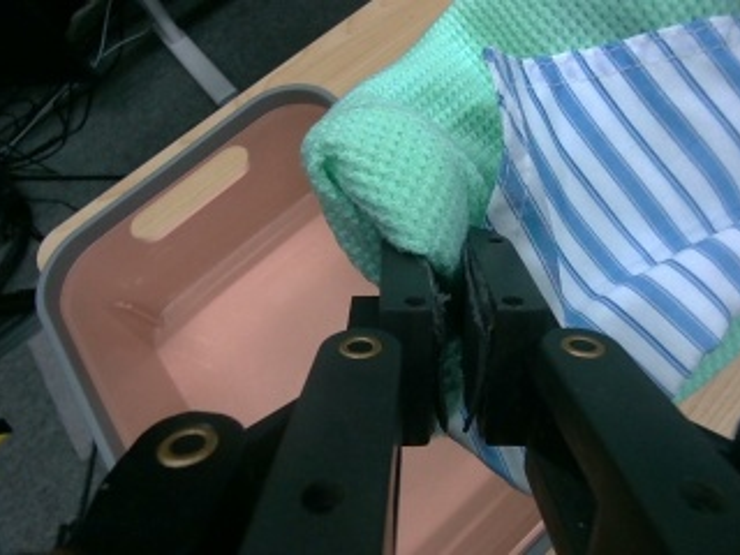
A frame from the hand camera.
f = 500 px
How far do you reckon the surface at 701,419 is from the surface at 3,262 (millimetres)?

1568

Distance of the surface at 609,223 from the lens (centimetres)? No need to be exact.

11

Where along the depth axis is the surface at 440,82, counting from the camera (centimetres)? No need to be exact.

12

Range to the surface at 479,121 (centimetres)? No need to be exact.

11

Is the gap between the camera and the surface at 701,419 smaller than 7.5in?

No

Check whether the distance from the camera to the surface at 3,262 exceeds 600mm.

Yes

